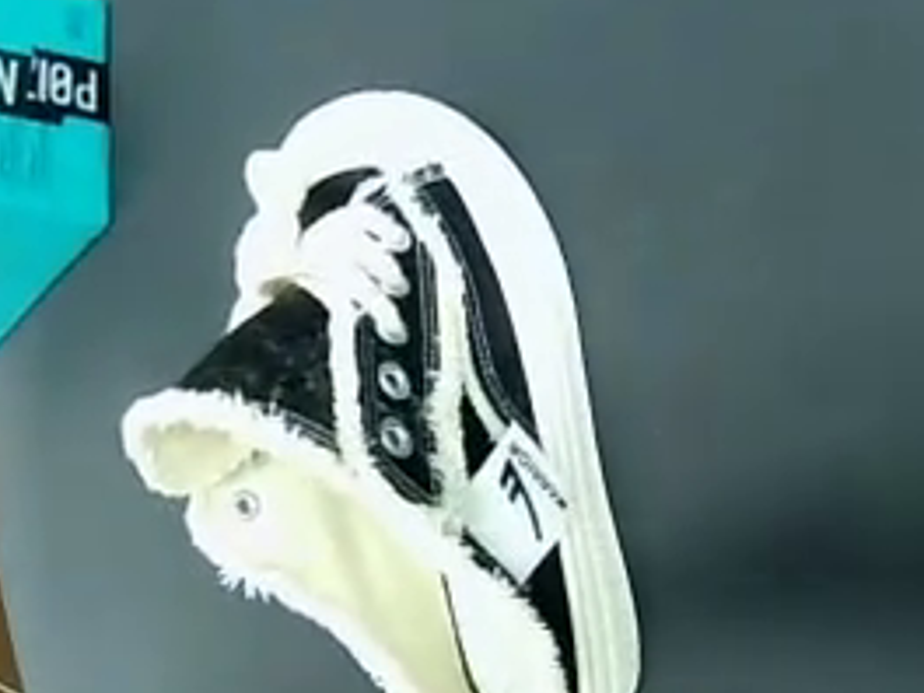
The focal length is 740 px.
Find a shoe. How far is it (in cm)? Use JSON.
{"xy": [376, 449], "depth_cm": 18.8}
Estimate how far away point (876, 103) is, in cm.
17.9
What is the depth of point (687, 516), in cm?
23.2
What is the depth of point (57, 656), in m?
0.572
